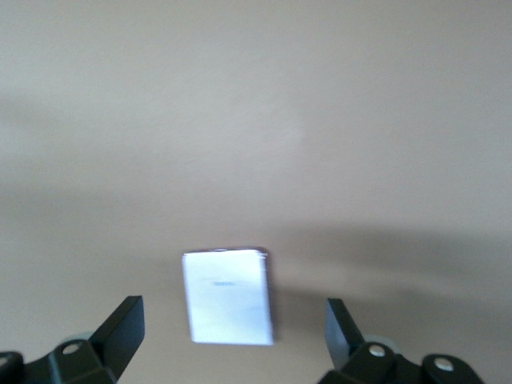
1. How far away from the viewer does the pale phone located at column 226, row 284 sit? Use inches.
10.6
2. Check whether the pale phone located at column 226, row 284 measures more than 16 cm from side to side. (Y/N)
N
